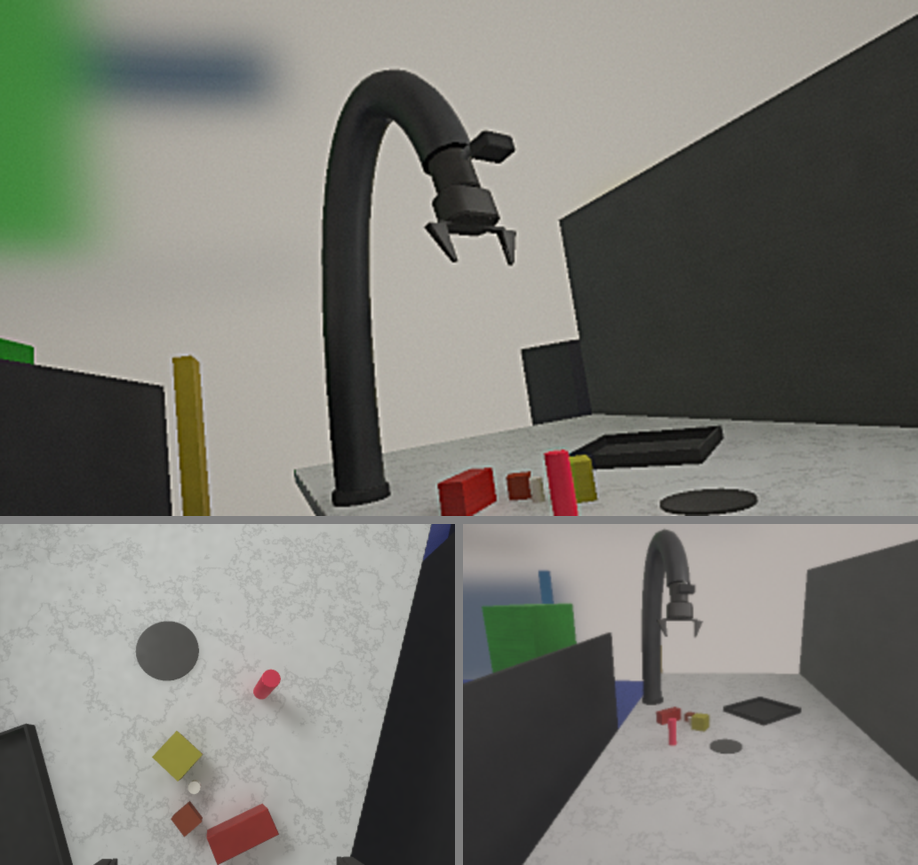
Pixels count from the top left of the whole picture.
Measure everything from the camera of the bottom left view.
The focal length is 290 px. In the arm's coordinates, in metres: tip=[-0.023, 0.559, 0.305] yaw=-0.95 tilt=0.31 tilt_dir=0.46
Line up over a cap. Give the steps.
Cap: at (194, 787)
Where the gripper would land: (216, 786)
Offset right in the image ≈ -0.029 m
Offset up in the image ≈ 0.002 m
Image right, in the arm's axes = (cos(yaw), sin(yaw)) = (cos(-0.95), sin(-0.95)) = (0.582, -0.813)
Image up, in the arm's axes = (-sin(yaw), cos(yaw)) = (0.813, 0.582)
Move = offset right × image right + offset up × image up = -0.029 × (0.582, -0.813) + 0.002 × (0.813, 0.582) = (-0.015, 0.025) m
Target = tip + move = (-0.023, 0.559) + (-0.015, 0.025) = (-0.038, 0.584) m
Length of the move = √((-0.015)² + 0.025²) = 0.029 m
Already lined up (within 0.02 m)? 0.029 ≥ 0.02, so no
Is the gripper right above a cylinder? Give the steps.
Cylinder: at (267, 684)
Where the gripper would land: (216, 786)
Offset right in the image ≈ 0.064 m
Offset up in the image ≈ 0.134 m
Image right, in the arm's axes = (cos(yaw), sin(yaw)) = (cos(-0.95), sin(-0.95)) = (0.582, -0.813)
Image up, in the arm's axes = (-sin(yaw), cos(yaw)) = (0.813, 0.582)
Move = offset right × image right + offset up × image up = 0.064 × (0.582, -0.813) + 0.134 × (0.813, 0.582) = (0.146, 0.026) m
Target = tip + move = (-0.023, 0.559) + (0.146, 0.026) = (0.123, 0.585) m
Length of the move = √(0.146² + 0.026²) = 0.148 m
Lined up (within 0.02 m)? 0.148 ≥ 0.02, so no
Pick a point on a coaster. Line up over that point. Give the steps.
Coaster: at (167, 650)
Where the gripper would land: (216, 786)
Offset right in the image ≈ -0.077 m
Offset up in the image ≈ 0.206 m
Image right, in the arm's axes = (cos(yaw), sin(yaw)) = (cos(-0.95), sin(-0.95)) = (0.582, -0.813)
Image up, in the arm's axes = (-sin(yaw), cos(yaw)) = (0.813, 0.582)
Move = offset right × image right + offset up × image up = -0.077 × (0.582, -0.813) + 0.206 × (0.813, 0.582) = (0.123, 0.182) m
Target = tip + move = (-0.023, 0.559) + (0.123, 0.182) = (0.100, 0.741) m
Length of the move = √(0.123² + 0.182²) = 0.220 m
Already lined up (within 0.02 m)? 0.220 ≥ 0.02, so no
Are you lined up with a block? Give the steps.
Block: at (186, 818)
Where the gripper would land: (216, 786)
Offset right in the image ≈ -0.039 m
Offset up in the image ≈ -0.039 m
Image right, in the arm's axes = (cos(yaw), sin(yaw)) = (cos(-0.95), sin(-0.95)) = (0.582, -0.813)
Image up, in the arm's axes = (-sin(yaw), cos(yaw)) = (0.813, 0.582)
Move = offset right × image right + offset up × image up = -0.039 × (0.582, -0.813) + (-0.039) × (0.813, 0.582) = (-0.054, 0.009) m
Target = tip + move = (-0.023, 0.559) + (-0.054, 0.009) = (-0.077, 0.568) m
Length of the move = √((-0.054)² + 0.009²) = 0.055 m
Lined up (within 0.02 m)? 0.055 ≥ 0.02, so no
